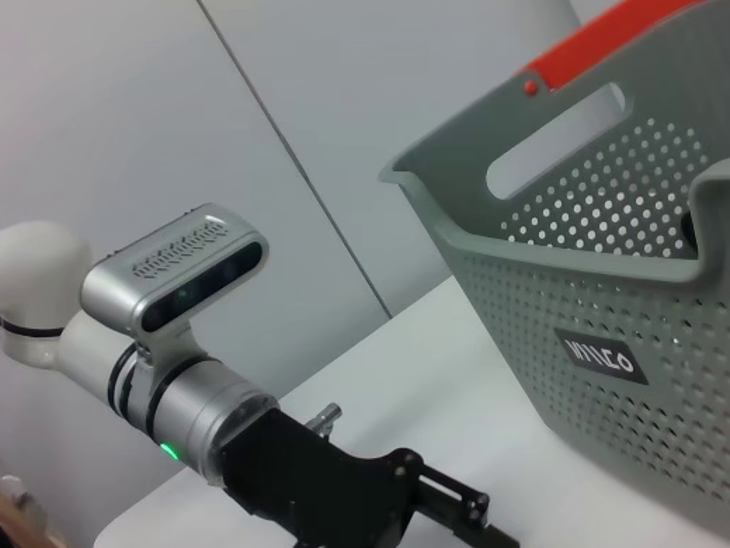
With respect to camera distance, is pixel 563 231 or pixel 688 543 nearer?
pixel 688 543

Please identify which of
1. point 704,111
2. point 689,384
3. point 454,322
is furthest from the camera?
point 454,322

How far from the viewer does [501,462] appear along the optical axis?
0.53m

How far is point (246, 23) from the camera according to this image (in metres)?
0.83

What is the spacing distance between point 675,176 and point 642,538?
0.26 m

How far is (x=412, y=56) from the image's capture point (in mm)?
892

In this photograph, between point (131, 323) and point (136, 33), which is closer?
point (131, 323)

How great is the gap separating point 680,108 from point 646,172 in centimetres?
4.5

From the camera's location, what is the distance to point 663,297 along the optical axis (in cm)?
29.3

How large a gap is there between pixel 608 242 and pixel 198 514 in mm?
394

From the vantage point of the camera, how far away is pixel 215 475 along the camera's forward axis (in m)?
0.45

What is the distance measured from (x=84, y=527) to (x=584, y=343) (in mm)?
656

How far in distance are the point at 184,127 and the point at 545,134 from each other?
383 mm

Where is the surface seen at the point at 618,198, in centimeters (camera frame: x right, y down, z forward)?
(16.8, -5.0, 57.0)

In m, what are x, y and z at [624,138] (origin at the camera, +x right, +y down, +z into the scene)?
(0.170, -0.089, 0.565)

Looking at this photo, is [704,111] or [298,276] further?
[298,276]

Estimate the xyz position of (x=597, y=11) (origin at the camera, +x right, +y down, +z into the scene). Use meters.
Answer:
(0.233, -0.263, 0.870)

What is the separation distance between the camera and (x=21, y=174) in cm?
78.8

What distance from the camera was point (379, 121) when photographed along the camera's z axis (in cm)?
89.2

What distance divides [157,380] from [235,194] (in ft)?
1.33

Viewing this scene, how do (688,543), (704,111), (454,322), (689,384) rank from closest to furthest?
1. (689,384)
2. (688,543)
3. (704,111)
4. (454,322)

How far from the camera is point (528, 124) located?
1.772 ft

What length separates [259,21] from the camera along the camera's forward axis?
2.745 feet
